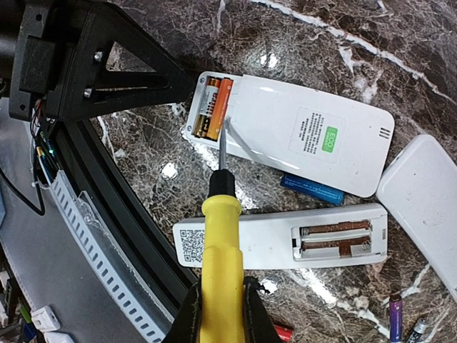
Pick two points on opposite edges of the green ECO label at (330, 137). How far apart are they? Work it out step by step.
Actual size ≈ 1.5 cm
Opposite edges: (326, 152), (333, 127)
Size in the image = √((333 − 326)² + (152 − 127)²) = 26 px
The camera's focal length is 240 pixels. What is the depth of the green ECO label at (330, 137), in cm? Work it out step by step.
Depth = focal length × actual size / size in the image = 240 × 1.5 / 26 = 13.8 cm
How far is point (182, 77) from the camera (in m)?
0.14
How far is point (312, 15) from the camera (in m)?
0.14
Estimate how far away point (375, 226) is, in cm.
12.4
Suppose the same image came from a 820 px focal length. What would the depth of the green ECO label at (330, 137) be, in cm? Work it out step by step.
Depth = focal length × actual size / size in the image = 820 × 1.5 / 26 = 47.3 cm
